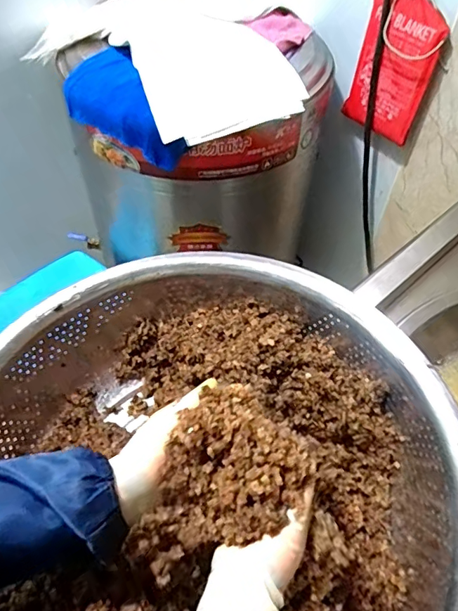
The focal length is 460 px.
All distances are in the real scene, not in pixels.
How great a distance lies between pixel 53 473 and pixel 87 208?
110.2 centimetres

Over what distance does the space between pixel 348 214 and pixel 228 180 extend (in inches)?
18.91

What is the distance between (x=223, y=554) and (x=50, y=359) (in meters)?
0.35

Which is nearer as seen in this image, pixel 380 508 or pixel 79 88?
pixel 380 508

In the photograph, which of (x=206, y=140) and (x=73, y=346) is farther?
(x=206, y=140)

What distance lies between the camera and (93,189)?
50.79 inches

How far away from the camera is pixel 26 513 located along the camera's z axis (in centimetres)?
35.1

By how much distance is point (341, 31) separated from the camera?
137.7 centimetres

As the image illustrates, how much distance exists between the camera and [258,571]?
0.36m

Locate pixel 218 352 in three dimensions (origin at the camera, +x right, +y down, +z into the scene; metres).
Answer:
(-0.013, 0.061, 0.600)

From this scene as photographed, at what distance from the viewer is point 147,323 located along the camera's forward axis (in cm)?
68.1

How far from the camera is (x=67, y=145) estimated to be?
1170 millimetres

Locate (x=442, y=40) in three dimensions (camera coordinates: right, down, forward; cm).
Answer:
(42.6, -52.8, 89.1)

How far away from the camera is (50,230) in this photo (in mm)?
1393

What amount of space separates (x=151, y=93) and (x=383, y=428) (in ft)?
2.15

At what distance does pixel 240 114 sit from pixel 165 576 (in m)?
0.74

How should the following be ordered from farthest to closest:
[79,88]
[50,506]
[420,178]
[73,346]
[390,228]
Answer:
[390,228] > [420,178] > [79,88] > [73,346] > [50,506]

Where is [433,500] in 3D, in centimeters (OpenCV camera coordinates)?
(24.1, 22.8, 54.5)

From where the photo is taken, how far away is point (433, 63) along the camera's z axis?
93.7 centimetres

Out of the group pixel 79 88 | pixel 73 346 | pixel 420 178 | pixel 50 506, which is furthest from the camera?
pixel 420 178

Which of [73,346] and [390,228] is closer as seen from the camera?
[73,346]

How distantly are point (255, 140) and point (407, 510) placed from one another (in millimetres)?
661

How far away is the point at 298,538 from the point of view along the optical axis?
37.6cm
